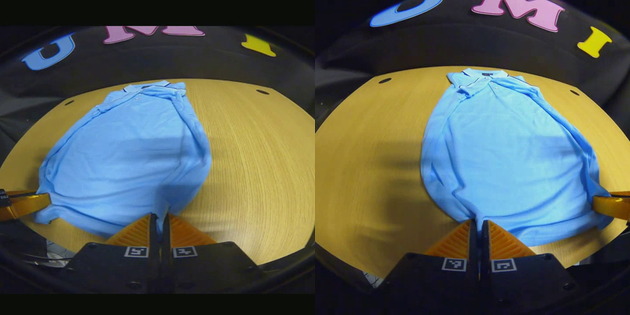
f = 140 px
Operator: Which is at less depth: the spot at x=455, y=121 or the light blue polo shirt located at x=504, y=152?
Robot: the light blue polo shirt located at x=504, y=152
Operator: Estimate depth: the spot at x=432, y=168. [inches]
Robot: 7.2 inches
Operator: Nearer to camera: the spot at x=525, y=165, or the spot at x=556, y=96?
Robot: the spot at x=525, y=165
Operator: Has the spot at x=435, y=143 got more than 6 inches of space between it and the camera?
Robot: yes
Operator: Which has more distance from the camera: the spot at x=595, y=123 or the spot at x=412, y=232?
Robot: the spot at x=595, y=123
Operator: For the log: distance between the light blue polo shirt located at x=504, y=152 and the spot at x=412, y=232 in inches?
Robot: 6.9 inches
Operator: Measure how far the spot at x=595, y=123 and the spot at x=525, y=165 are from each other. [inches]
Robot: 15.3 inches
